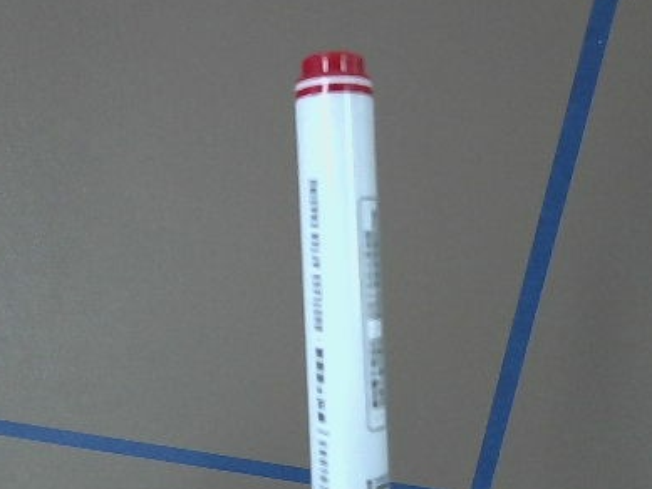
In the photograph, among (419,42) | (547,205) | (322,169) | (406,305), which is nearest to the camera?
(322,169)

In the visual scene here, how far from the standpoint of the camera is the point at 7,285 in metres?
0.395

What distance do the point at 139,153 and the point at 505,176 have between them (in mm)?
171

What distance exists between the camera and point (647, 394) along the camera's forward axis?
397 mm

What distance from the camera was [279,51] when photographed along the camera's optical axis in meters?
0.344

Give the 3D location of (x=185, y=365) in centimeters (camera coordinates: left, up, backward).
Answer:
(7.4, -6.4, -40.6)

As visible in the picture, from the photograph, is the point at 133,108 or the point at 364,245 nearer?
the point at 364,245

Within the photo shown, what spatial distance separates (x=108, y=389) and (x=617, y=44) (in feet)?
0.991

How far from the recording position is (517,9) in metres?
0.332

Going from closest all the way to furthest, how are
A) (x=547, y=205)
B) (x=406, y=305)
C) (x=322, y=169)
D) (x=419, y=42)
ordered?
(x=322, y=169), (x=419, y=42), (x=547, y=205), (x=406, y=305)

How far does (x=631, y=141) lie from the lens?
35.0 centimetres

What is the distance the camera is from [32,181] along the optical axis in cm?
37.4

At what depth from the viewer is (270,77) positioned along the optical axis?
0.348m

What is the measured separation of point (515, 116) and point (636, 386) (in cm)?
15.3

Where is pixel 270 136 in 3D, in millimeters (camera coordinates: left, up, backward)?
(26, 50, -358)

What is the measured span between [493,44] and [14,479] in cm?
35.0

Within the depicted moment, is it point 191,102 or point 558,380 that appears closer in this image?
point 191,102

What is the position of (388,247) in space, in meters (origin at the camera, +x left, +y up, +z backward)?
(-0.030, -0.001, -0.375)

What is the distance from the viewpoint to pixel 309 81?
0.437 feet

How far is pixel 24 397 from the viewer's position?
420mm

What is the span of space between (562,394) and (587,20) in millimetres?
184

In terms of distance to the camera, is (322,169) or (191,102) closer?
(322,169)

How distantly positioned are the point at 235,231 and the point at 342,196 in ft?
0.817
